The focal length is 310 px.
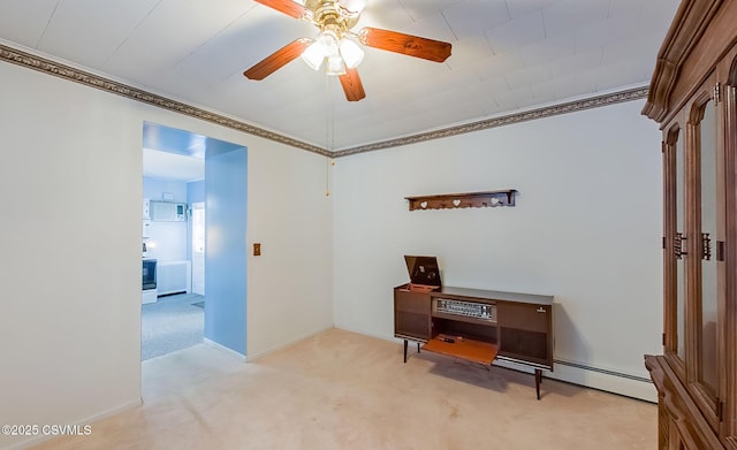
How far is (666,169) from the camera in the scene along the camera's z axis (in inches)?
51.9

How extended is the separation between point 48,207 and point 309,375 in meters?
2.27

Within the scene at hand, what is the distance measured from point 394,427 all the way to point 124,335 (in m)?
2.07

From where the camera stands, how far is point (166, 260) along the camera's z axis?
656cm

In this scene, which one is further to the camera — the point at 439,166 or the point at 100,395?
the point at 439,166

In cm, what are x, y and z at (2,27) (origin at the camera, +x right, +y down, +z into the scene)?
(-200, -109, 169)

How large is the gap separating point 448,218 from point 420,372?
1545 millimetres

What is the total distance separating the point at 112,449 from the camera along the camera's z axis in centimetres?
186

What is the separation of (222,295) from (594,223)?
3.66 metres

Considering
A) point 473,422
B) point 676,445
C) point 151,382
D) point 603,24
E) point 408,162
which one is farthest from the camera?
point 408,162

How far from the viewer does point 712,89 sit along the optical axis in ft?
2.85

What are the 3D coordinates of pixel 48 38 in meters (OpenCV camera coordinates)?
(-1.86, -1.09, 1.80)

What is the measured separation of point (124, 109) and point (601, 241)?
3.86m

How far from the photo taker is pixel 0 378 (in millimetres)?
1816

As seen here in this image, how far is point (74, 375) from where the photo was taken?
2.07 m

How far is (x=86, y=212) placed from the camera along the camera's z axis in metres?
2.15

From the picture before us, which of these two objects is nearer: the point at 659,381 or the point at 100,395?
the point at 659,381

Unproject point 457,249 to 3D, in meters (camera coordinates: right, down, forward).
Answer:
(0.93, 0.25, 3.22)

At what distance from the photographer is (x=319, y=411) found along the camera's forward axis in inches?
88.4

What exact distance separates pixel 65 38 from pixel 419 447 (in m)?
3.20

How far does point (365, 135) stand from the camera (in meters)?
3.63

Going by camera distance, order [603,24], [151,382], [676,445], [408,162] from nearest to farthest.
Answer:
[676,445] → [603,24] → [151,382] → [408,162]

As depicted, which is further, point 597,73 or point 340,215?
point 340,215
